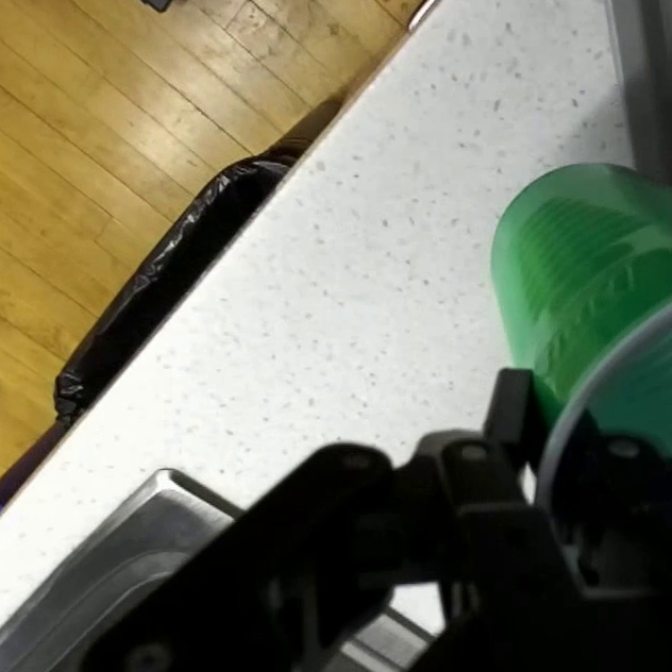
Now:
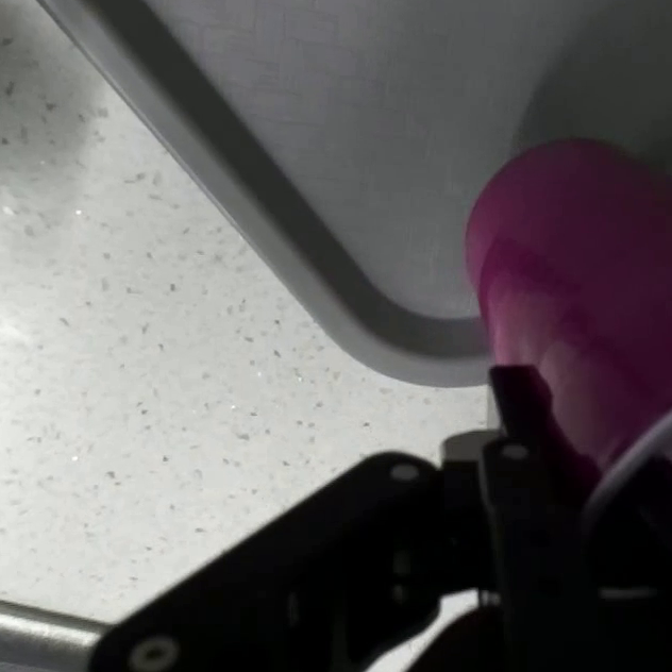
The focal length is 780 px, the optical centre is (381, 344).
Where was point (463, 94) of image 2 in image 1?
out of view
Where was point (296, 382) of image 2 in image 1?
hidden
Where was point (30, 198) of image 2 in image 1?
hidden
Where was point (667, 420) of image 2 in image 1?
on the gripper
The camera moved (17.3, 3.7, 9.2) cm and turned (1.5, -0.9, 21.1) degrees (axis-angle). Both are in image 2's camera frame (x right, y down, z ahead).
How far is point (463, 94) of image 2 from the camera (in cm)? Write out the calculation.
Same point in image 1: out of view, so can't triangulate
Estimated depth ≈ 23.7 cm
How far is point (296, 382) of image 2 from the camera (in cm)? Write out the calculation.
Same point in image 1: hidden, so can't triangulate
Estimated depth ≈ 28.2 cm
